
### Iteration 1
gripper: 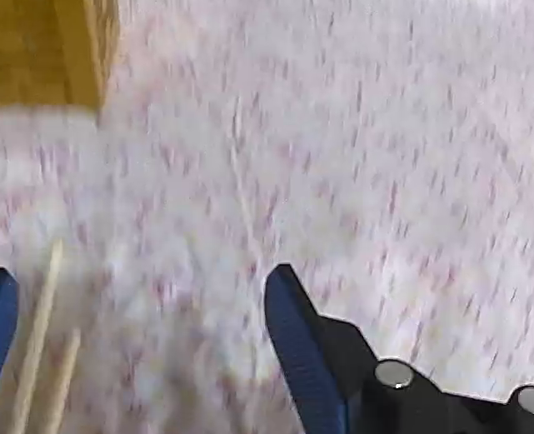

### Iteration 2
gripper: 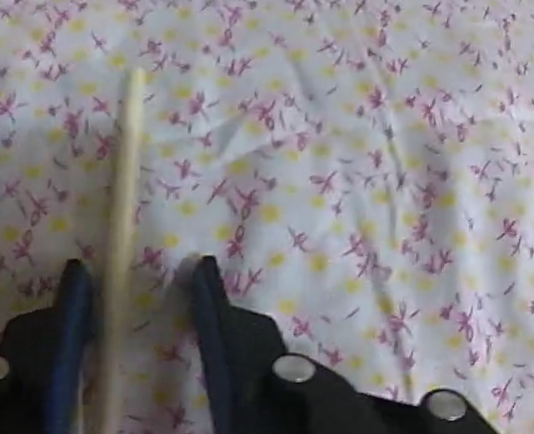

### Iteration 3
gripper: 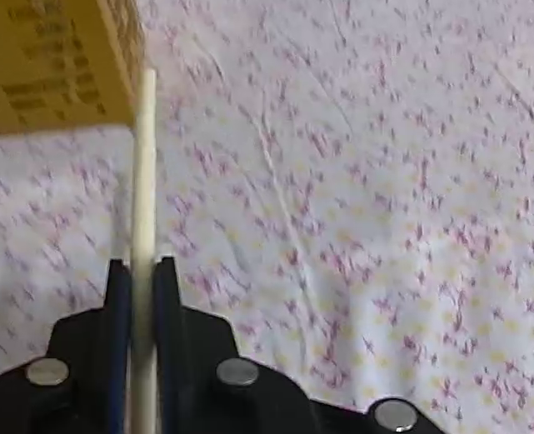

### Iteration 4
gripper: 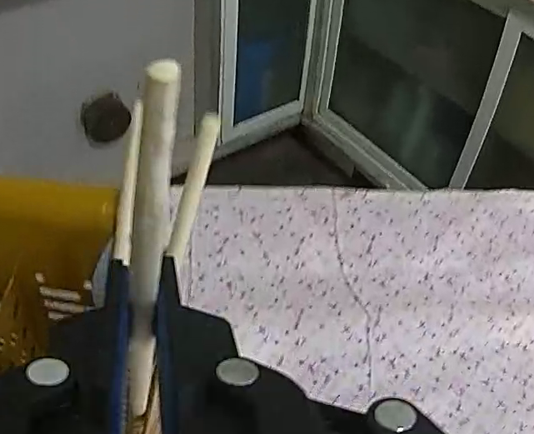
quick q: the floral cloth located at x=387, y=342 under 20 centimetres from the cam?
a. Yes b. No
b. No

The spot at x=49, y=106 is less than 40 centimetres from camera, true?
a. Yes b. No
b. No

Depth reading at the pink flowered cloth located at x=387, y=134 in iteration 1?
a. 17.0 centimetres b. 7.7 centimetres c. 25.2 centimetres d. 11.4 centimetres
c. 25.2 centimetres

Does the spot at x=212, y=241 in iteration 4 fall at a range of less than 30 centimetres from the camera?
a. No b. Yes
a. No

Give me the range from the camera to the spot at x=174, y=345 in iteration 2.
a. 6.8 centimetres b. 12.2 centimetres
b. 12.2 centimetres

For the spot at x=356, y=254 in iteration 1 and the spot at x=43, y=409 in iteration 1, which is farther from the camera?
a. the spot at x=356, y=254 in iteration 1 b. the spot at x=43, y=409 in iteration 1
a. the spot at x=356, y=254 in iteration 1

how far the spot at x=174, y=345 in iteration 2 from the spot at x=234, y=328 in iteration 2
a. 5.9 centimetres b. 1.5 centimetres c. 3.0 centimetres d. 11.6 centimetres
c. 3.0 centimetres

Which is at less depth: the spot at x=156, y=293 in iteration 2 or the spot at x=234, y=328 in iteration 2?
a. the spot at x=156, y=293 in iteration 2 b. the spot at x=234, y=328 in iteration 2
b. the spot at x=234, y=328 in iteration 2

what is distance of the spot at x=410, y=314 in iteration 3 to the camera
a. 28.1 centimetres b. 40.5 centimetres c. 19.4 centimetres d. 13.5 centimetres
c. 19.4 centimetres

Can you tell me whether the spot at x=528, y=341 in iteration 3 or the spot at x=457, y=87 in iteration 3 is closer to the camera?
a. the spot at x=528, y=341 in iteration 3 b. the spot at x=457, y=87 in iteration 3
a. the spot at x=528, y=341 in iteration 3

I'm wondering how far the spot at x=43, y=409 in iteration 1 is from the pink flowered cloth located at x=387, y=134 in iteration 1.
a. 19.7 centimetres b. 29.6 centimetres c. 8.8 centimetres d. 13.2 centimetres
a. 19.7 centimetres

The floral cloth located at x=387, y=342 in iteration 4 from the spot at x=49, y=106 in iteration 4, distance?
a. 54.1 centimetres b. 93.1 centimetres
b. 93.1 centimetres

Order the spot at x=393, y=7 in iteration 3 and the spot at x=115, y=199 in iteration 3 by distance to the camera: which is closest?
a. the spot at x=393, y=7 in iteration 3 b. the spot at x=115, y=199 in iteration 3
b. the spot at x=115, y=199 in iteration 3

